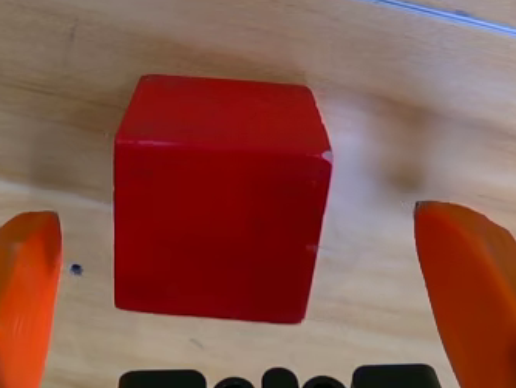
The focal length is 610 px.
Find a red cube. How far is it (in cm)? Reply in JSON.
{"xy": [221, 159], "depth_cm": 11.0}
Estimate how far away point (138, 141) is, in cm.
11.0
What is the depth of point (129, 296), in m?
0.125
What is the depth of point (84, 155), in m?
0.156
